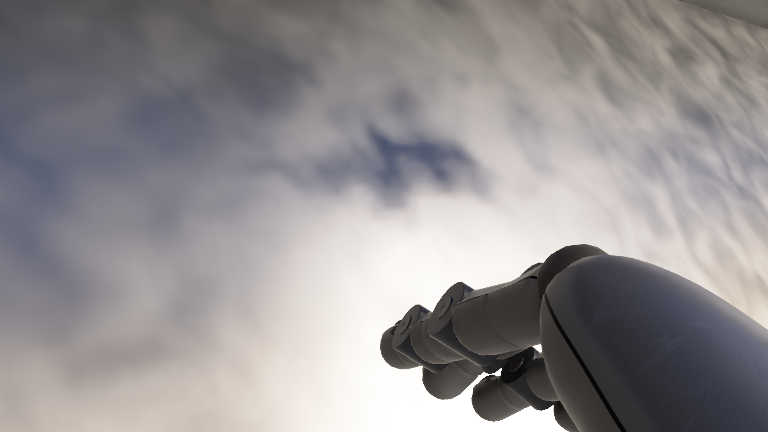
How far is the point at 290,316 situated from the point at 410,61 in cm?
21.4

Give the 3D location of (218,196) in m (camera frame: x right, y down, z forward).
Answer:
(-0.072, -0.008, 0.316)

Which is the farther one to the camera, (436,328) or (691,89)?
(691,89)

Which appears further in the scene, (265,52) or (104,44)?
(265,52)

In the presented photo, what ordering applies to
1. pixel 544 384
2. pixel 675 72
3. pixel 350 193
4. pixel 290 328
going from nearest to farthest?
pixel 544 384, pixel 290 328, pixel 350 193, pixel 675 72

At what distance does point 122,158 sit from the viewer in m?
0.298

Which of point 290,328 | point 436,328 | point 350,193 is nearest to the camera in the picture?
point 436,328

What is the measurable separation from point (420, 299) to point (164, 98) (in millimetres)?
151

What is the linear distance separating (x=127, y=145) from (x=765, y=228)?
0.557m

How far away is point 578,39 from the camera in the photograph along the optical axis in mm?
625

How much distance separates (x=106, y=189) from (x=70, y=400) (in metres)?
0.086

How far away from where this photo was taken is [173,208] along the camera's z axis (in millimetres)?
300

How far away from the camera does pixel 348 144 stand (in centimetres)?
38.3

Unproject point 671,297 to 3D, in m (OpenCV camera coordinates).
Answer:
(0.045, 0.013, 0.113)

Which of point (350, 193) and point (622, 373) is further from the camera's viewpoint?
point (350, 193)

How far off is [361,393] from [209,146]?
12.8cm

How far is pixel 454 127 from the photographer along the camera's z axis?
44.8cm

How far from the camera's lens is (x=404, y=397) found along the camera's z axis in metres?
0.316

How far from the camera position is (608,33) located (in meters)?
0.672

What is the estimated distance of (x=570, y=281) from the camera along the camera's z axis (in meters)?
0.129

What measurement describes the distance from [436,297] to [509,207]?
10.1 cm

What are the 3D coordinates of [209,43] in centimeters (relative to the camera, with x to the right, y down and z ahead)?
(-8.7, -8.6, 36.3)

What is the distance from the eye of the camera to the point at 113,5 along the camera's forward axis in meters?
0.340
